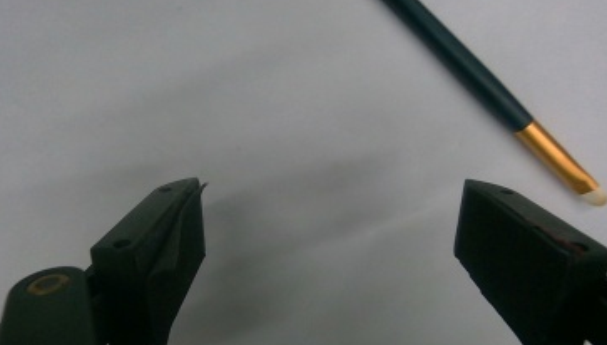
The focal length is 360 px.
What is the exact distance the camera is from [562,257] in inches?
2.54

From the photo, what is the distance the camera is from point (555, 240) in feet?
0.221

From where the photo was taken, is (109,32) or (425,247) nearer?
(109,32)

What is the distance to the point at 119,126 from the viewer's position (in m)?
0.109

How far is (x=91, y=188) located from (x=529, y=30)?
153 millimetres

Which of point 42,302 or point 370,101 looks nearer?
point 42,302

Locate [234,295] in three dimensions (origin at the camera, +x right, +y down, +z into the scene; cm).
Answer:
(-2.3, 4.1, 11.9)

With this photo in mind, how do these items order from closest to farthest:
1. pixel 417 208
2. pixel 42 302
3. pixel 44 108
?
1. pixel 42 302
2. pixel 44 108
3. pixel 417 208

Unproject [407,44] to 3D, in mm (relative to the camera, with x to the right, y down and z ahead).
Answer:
(34, -42, 121)

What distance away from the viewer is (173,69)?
110mm

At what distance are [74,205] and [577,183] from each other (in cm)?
17.1

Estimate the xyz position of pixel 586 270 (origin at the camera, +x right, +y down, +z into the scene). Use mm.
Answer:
(49, 17, 63)

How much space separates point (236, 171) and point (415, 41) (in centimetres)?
7.3

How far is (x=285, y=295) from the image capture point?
122mm

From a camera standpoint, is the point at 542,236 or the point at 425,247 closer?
the point at 542,236

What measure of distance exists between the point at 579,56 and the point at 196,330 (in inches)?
6.41

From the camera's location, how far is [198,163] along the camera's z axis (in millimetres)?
114

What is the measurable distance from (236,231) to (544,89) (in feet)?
0.386

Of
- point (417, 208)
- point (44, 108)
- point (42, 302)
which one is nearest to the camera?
point (42, 302)

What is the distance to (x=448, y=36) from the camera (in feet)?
0.391

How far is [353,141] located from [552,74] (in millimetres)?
75

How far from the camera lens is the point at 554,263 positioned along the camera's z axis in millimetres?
66

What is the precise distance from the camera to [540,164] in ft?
0.434
